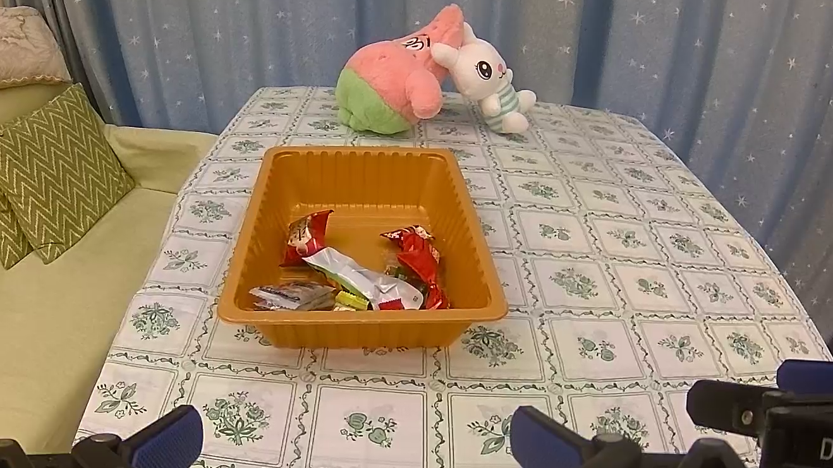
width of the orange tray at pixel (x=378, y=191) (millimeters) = 213
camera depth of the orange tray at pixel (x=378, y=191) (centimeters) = 54
